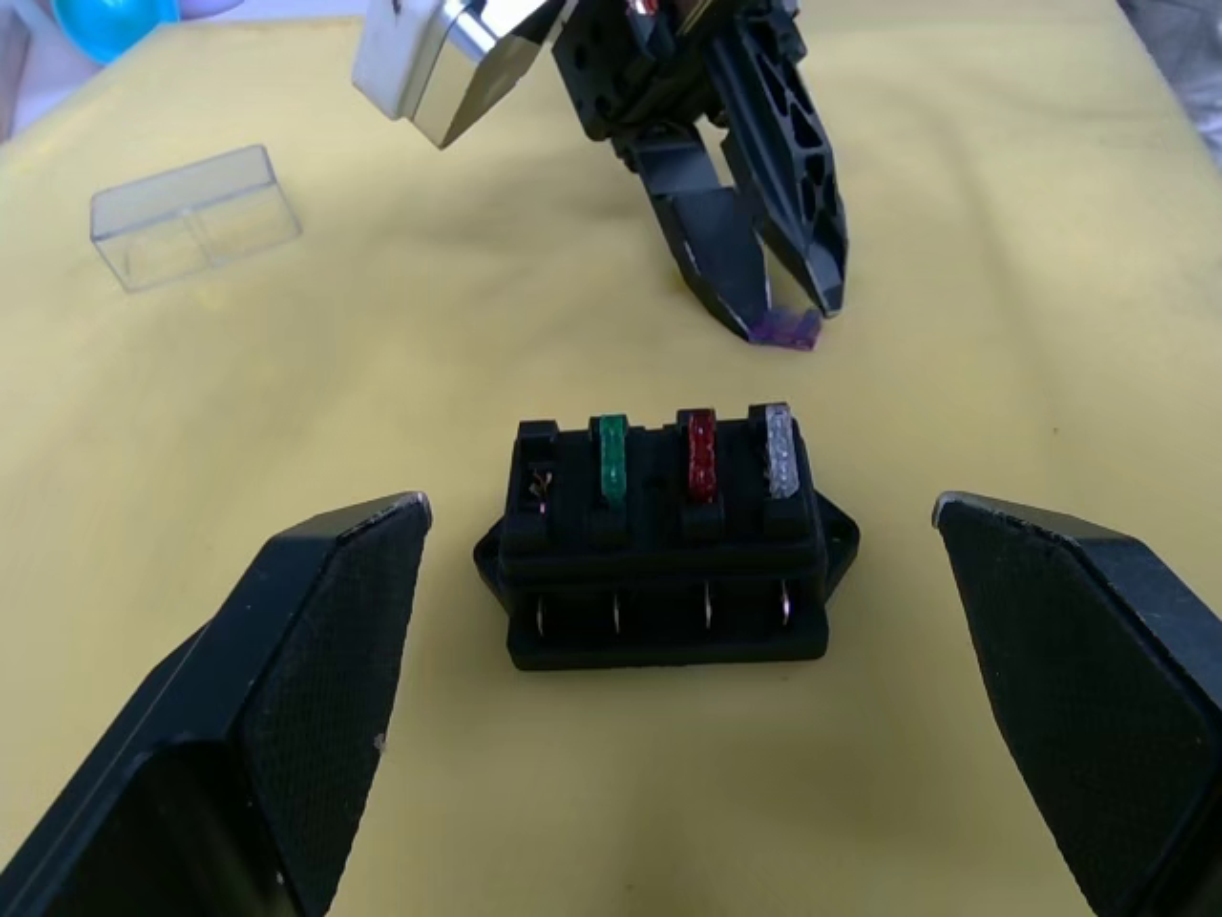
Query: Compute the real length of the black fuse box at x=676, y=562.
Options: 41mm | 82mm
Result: 82mm
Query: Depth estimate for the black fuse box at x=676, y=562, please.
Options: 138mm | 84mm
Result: 138mm
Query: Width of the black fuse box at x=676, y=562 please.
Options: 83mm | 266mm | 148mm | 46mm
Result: 46mm
